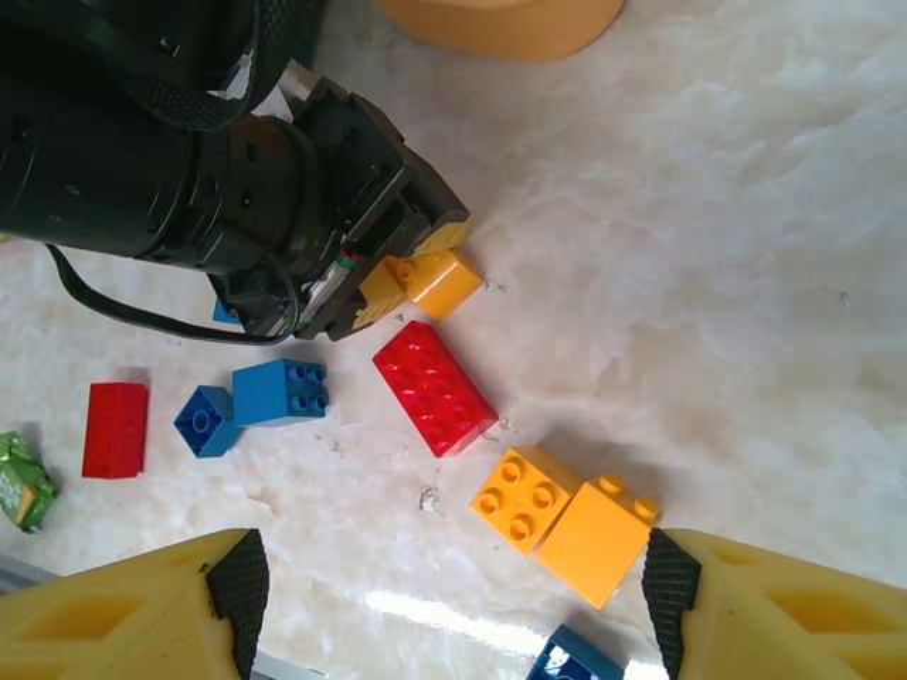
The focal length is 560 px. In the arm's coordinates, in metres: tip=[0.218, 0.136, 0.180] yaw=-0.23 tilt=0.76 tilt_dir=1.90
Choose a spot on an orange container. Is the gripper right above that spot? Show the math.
Orange container: pixel (508, 29)
Going straight down, the gripper lands at: (617, 490)
Error right in the picture ≈ -0.035 m
Error up in the picture ≈ 0.208 m
Picture right, in the arm's axes = (cos(yaw), sin(yaw)) = (cos(-0.23), sin(-0.23)) = (0.974, -0.228)
Picture up, in the arm's axes = (-sin(yaw), cos(yaw)) = (0.228, 0.974)
Move = error right × picture right + error up × picture up = -0.035 × (0.974, -0.228) + 0.208 × (0.228, 0.974) = (0.013, 0.211) m
New position = tip + move = (0.218, 0.136) + (0.013, 0.211) = (0.231, 0.347) m
Length of the move = √(0.013² + 0.211²) = 0.211 m
Lined up (within 0.02 m)? 0.211 ≥ 0.02, so no
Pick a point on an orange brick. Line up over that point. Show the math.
Orange brick: pixel (600, 534)
Going straight down, the gripper lands at: (617, 490)
Error right in the picture ≈ -0.006 m
Error up in the picture ≈ -0.016 m
Picture right, in the arm's axes = (cos(yaw), sin(yaw)) = (cos(-0.23), sin(-0.23)) = (0.974, -0.228)
Picture up, in the arm's axes = (-sin(yaw), cos(yaw)) = (0.228, 0.974)
Move = error right × picture right + error up × picture up = -0.006 × (0.974, -0.228) + (-0.016) × (0.228, 0.974) = (-0.009, -0.014) m
New position = tip + move = (0.218, 0.136) + (-0.009, -0.014) = (0.209, 0.122) m
Length of the move = √((-0.009)² + (-0.014)²) = 0.017 m
Lined up already (within 0.02 m)? 0.017 < 0.02, so yes
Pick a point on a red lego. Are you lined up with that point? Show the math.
Red lego: pixel (435, 393)
Going straight down, the gripper lands at: (617, 490)
Error right in the picture ≈ -0.084 m
Error up in the picture ≈ 0.043 m
Picture right, in the arm's axes = (cos(yaw), sin(yaw)) = (cos(-0.23), sin(-0.23)) = (0.974, -0.228)
Picture up, in the arm's axes = (-sin(yaw), cos(yaw)) = (0.228, 0.974)
Move = error right × picture right + error up × picture up = -0.084 × (0.974, -0.228) + 0.043 × (0.228, 0.974) = (-0.072, 0.061) m
New position = tip + move = (0.218, 0.136) + (-0.072, 0.061) = (0.146, 0.197) m
Length of the move = √((-0.072)² + 0.061²) = 0.094 m
Lined up (within 0.02 m)? 0.094 ≥ 0.02, so no
